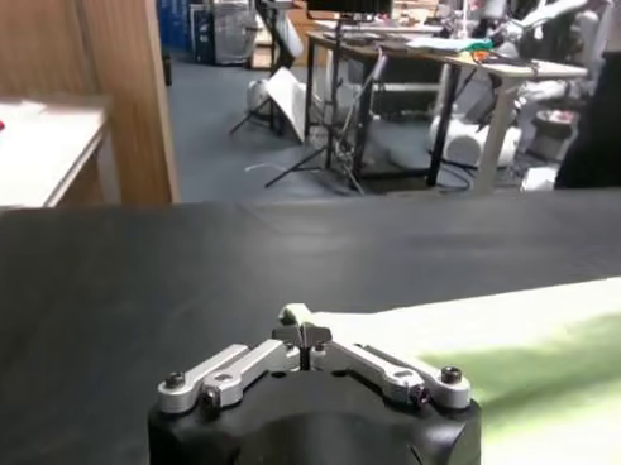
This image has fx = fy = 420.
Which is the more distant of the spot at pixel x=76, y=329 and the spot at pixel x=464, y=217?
It's the spot at pixel x=464, y=217.
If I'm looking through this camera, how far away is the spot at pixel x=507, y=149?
Approximately 268 centimeters.
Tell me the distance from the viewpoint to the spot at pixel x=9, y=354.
I'd say 27 centimeters.
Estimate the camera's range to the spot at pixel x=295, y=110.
314 centimeters, roughly.
